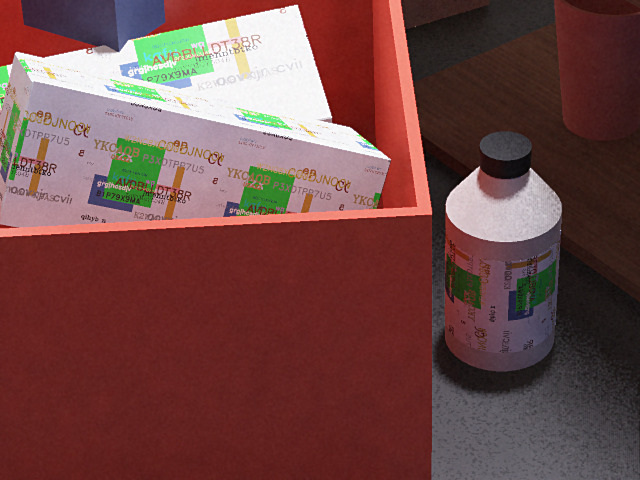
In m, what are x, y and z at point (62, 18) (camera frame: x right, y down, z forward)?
(-0.163, -0.140, 1.079)

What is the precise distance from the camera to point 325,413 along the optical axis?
0.89 metres

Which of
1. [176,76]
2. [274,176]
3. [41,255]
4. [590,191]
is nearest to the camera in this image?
[41,255]

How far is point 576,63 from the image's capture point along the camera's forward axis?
1.19 metres

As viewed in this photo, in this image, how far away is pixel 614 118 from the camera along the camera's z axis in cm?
120.9

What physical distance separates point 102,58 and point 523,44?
400 millimetres

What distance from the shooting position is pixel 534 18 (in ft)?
4.54

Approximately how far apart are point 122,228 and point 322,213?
95mm

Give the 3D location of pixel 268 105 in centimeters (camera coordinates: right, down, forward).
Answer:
(-3.1, -8.2, 104.4)

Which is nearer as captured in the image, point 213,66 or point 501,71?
point 213,66

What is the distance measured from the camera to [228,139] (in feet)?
2.87

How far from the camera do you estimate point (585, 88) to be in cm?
119.6

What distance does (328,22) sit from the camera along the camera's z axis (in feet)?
3.92

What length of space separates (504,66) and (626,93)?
0.450 feet

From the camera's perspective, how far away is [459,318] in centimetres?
103.9

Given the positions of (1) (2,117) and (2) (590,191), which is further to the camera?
(2) (590,191)

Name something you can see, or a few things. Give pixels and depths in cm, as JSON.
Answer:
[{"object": "bottle", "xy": [502, 259], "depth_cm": 99.5}]

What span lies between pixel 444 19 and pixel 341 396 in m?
0.58
